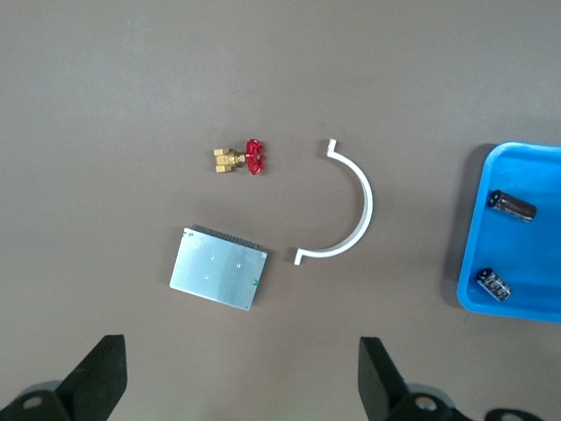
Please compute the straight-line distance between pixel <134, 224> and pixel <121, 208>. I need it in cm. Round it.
3 centimeters

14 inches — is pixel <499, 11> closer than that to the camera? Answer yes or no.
no

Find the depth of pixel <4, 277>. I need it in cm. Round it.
64 centimeters

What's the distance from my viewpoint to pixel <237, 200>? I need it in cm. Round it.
62 centimeters

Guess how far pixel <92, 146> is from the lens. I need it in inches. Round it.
24 inches

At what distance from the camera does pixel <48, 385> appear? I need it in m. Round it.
0.68 meters

